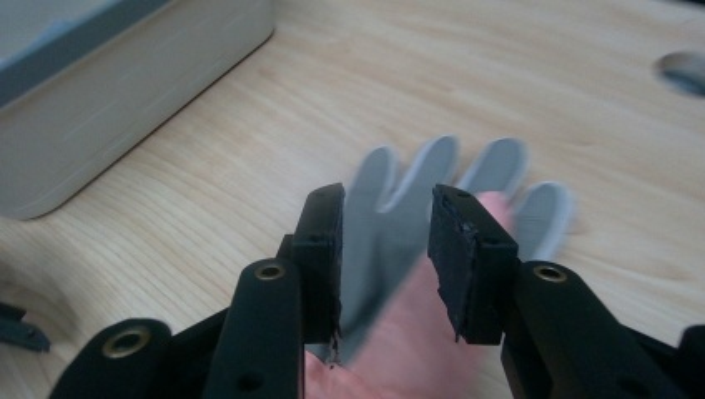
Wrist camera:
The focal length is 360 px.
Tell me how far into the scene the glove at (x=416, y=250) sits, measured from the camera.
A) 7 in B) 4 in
A
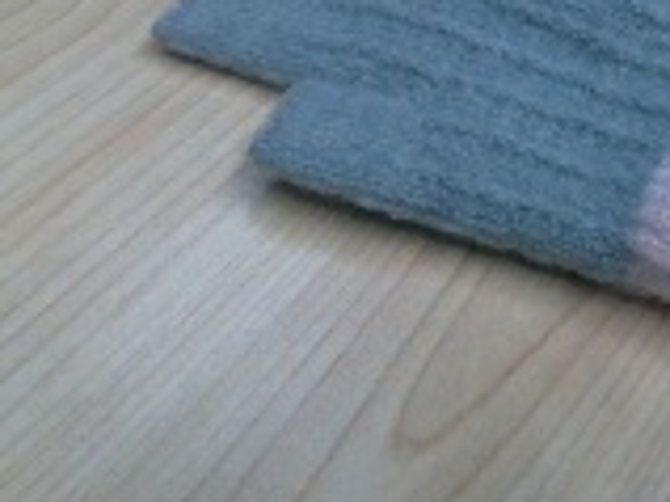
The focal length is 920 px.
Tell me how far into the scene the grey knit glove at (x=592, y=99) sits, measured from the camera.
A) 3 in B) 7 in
B
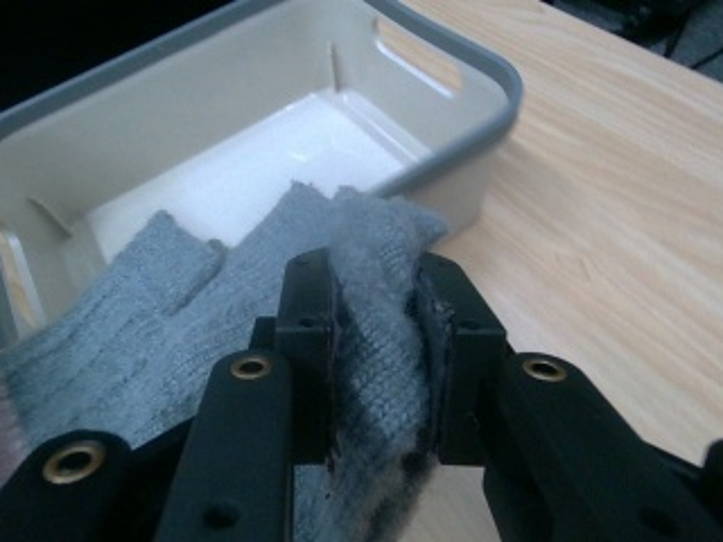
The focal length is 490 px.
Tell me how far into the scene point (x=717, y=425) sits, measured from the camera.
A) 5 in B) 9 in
B
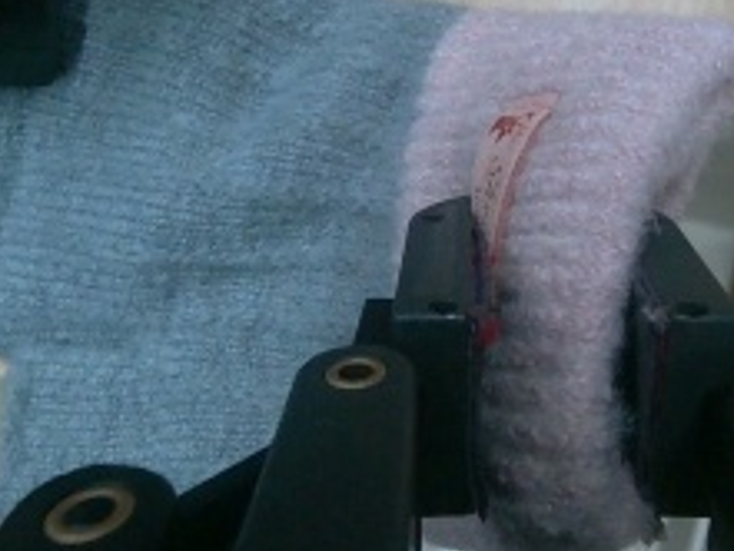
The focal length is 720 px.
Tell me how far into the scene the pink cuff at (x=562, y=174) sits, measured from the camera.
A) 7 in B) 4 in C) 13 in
B
